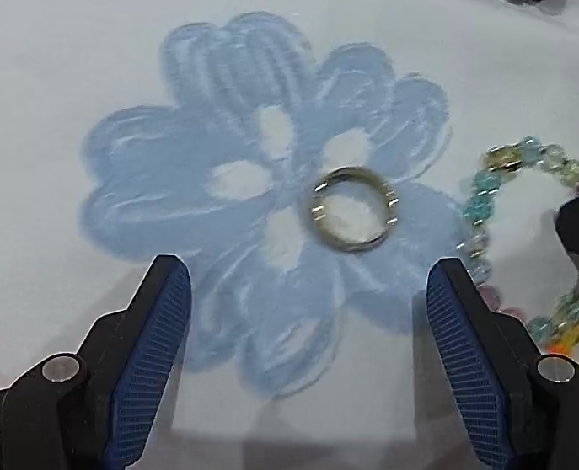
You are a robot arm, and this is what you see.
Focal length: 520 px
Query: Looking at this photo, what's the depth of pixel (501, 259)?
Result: I'd estimate 0.143 m.
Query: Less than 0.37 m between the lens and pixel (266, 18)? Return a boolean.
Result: True
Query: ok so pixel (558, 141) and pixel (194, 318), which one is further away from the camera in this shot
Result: Pixel (558, 141), it's more distant.
